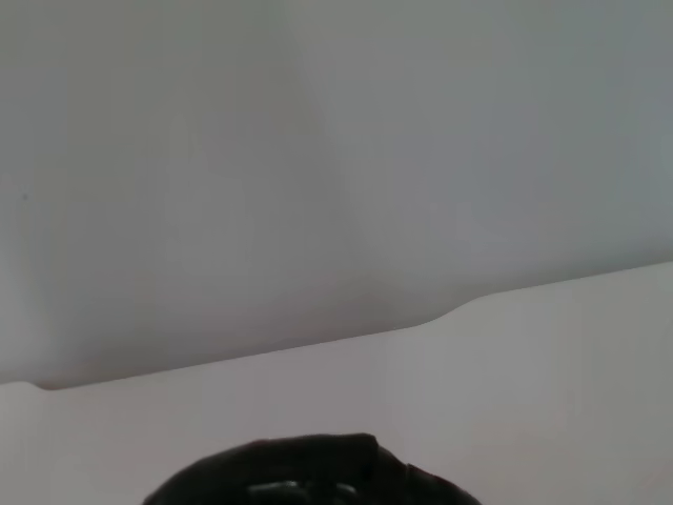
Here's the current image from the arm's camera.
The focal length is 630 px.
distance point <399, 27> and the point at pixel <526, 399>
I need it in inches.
9.1 inches.
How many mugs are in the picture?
None
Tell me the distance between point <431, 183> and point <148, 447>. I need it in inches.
10.4 inches.
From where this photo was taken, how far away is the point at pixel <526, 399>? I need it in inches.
14.6 inches.
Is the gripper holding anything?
Nothing that can be seen
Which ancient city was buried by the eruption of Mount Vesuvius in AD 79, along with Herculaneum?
Pompeii
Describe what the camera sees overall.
The view is mostly plain, pale surfaces: a grey, softly shaded area above and a lighter, whitish area below, meeting along a slanted edge with a few gentle steps in it. A dark, rounded shape, probably part of the gripper, pokes in at the bottom. There is little else to see.
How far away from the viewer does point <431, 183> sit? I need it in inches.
17.2 inches.
